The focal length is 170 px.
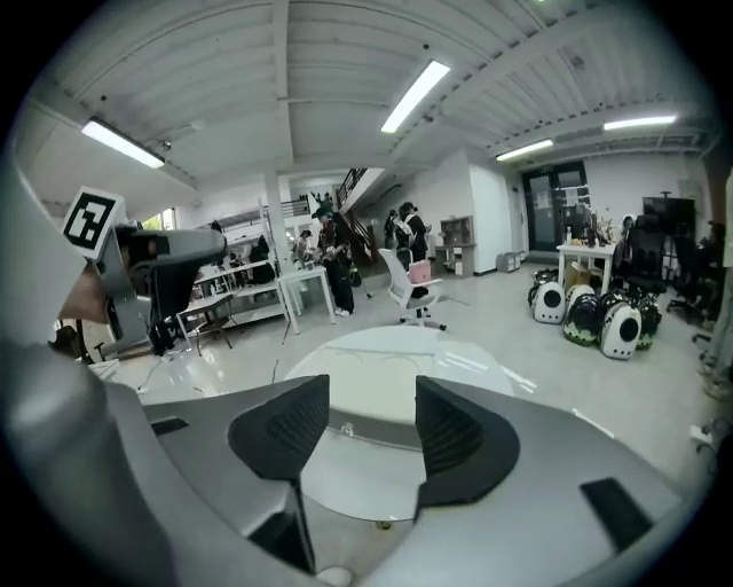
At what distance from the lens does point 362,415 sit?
202 mm

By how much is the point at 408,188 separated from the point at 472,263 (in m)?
2.991

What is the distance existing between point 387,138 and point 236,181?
3.038 meters

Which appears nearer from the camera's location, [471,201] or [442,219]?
[471,201]

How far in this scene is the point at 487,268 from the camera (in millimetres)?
3499

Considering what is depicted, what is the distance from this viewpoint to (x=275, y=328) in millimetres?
2548

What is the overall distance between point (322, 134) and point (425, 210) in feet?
10.423

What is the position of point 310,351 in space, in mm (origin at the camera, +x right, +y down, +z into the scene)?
(-646, 648, 1814)

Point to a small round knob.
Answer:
(346,432)

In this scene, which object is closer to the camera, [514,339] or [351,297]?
[514,339]

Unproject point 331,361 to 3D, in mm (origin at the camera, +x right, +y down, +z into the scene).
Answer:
(-74, 135, 324)

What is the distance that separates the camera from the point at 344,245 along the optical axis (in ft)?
7.702

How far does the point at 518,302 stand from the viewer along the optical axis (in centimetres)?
196.4

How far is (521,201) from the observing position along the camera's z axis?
3657 mm

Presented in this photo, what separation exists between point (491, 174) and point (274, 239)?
195.51 inches

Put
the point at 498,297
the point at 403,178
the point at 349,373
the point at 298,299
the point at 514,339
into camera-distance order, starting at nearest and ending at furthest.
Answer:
the point at 349,373
the point at 514,339
the point at 498,297
the point at 298,299
the point at 403,178

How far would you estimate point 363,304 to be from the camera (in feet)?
9.794

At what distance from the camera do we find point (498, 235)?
3.472 metres
